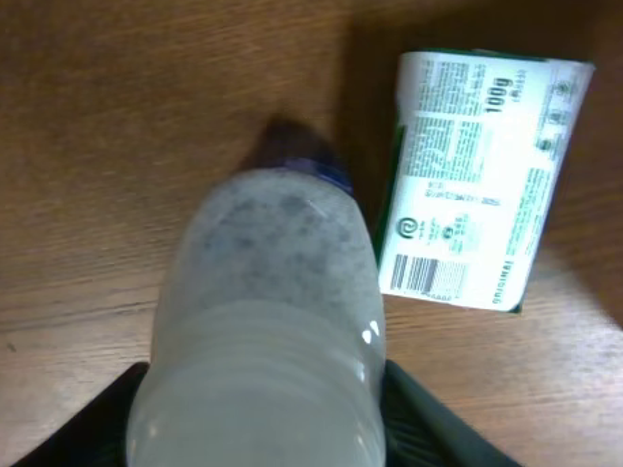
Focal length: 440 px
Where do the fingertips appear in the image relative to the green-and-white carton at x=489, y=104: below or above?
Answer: Below.
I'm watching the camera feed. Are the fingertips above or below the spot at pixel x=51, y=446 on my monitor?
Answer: Above.
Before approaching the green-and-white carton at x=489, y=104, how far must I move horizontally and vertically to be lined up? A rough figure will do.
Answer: Right by 7 cm, then up by 5 cm.
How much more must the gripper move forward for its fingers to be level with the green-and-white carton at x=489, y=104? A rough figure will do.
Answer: 7 cm.
